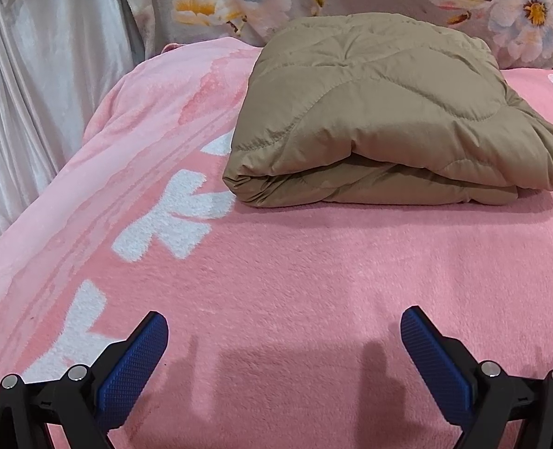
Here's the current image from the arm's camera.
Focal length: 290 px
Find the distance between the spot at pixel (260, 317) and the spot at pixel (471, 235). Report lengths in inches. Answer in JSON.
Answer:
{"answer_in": 5.6}
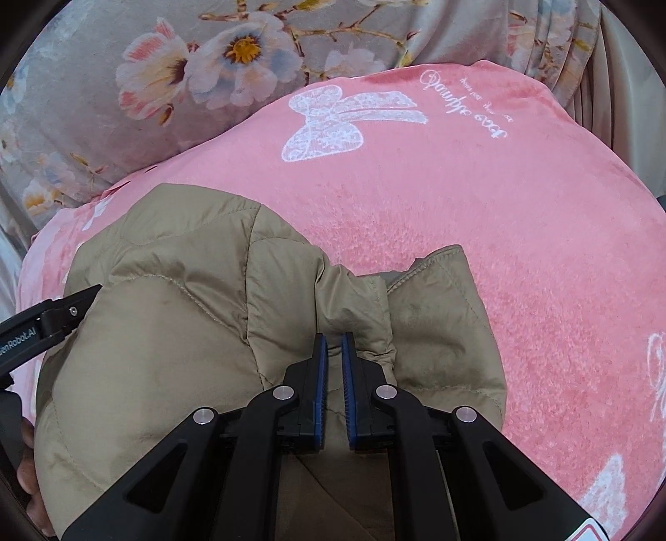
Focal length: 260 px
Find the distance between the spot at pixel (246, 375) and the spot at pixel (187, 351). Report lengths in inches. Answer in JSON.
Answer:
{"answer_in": 1.1}
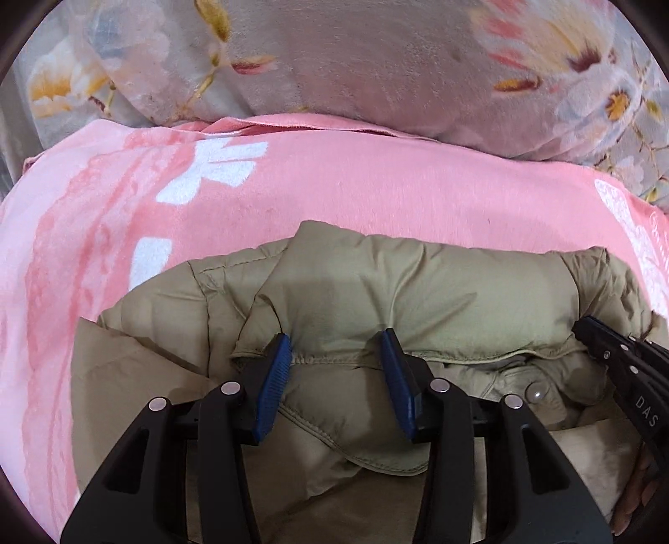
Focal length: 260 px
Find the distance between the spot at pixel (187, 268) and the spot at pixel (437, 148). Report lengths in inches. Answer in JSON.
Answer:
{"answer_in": 10.3}
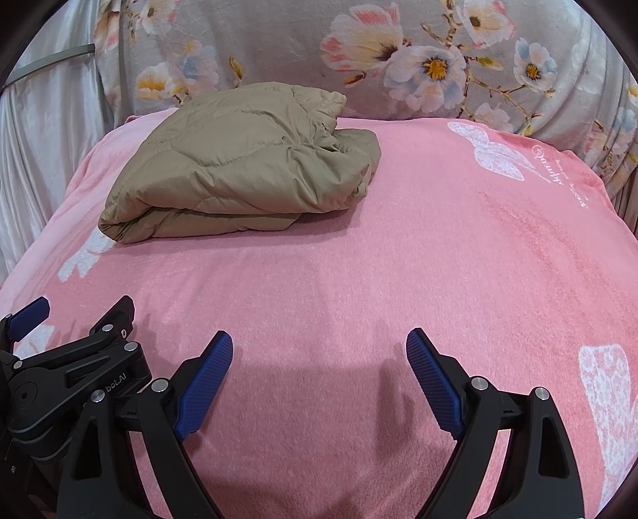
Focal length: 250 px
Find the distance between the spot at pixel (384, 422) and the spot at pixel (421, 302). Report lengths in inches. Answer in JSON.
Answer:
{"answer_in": 3.3}
